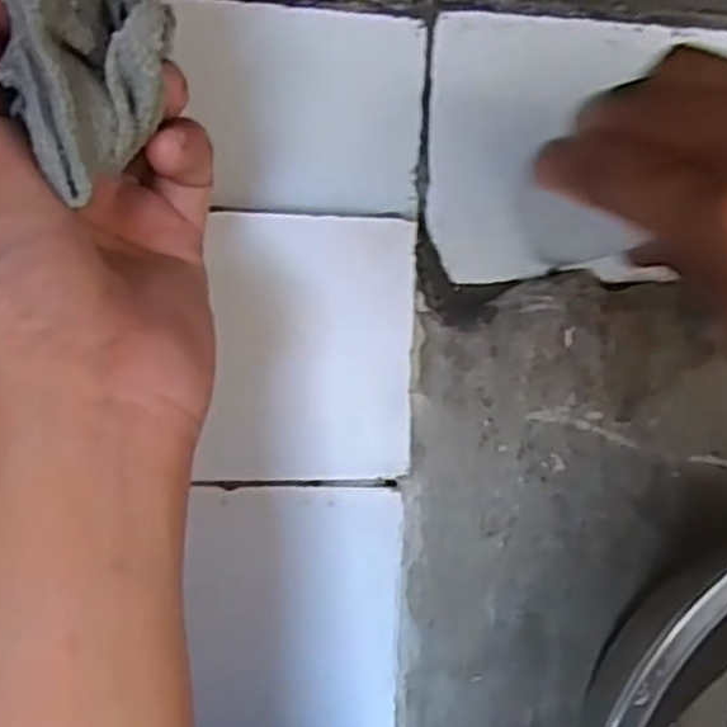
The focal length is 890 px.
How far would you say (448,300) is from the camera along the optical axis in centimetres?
33.1

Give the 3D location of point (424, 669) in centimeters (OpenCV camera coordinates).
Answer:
(2.3, 11.4, 32.4)

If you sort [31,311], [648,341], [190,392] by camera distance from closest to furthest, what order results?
[31,311], [190,392], [648,341]

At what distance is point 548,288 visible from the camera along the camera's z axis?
334 mm

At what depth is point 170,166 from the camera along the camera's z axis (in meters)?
0.225

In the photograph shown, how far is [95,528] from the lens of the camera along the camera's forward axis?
0.184m

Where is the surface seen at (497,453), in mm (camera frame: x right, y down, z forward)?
(49, 34, 327)

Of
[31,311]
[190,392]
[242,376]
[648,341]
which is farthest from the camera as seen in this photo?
[648,341]

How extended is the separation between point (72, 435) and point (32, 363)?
0.017m

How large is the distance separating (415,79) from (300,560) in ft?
0.596

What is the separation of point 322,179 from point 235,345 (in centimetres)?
7.5

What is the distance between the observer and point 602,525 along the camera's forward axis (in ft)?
1.098

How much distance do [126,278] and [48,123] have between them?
0.127 feet

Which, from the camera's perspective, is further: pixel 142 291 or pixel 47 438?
pixel 142 291

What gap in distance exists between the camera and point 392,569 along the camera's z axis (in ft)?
1.055

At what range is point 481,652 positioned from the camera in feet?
1.077

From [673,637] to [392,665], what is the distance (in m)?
0.111

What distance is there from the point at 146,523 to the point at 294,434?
120 mm

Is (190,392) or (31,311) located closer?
(31,311)

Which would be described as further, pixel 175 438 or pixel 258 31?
pixel 258 31

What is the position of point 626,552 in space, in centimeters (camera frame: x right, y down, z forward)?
(10.0, 7.3, 33.7)

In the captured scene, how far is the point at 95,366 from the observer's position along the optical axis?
189mm

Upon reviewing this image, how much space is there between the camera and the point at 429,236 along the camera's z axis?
13.36 inches
